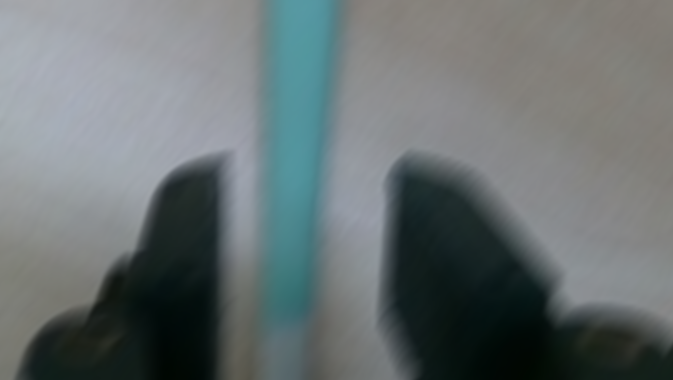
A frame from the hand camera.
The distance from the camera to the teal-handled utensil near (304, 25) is 15 cm.
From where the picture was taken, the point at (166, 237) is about 8 cm away.
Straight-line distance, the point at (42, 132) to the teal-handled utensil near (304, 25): 6 cm.
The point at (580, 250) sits 15 cm from the camera.
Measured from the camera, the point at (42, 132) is 14 cm away.
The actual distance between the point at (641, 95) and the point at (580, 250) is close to 3 cm.
